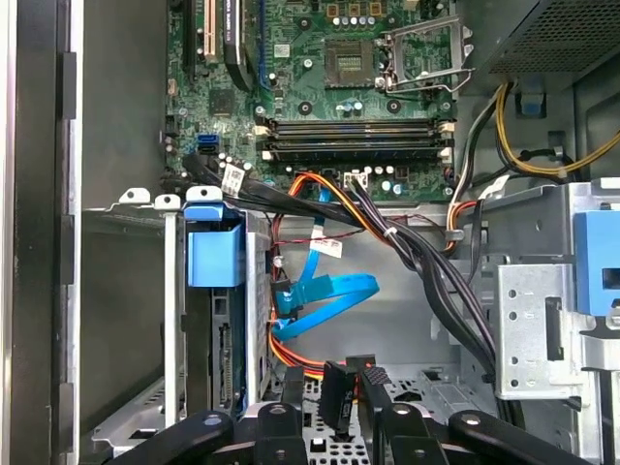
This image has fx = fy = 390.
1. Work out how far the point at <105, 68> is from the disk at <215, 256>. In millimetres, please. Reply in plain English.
Somewhere around 135 millimeters.
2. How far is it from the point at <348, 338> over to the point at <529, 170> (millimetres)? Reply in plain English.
About 195 millimeters, straight-line.
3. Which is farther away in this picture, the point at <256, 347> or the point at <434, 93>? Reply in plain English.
Farther: the point at <434, 93>
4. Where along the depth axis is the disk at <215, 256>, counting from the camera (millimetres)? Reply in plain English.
Depth: 182 millimeters.
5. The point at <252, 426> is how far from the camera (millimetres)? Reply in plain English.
The depth is 110 millimeters.
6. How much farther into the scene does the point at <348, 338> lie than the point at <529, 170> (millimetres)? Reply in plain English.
I'd say 56 millimeters.
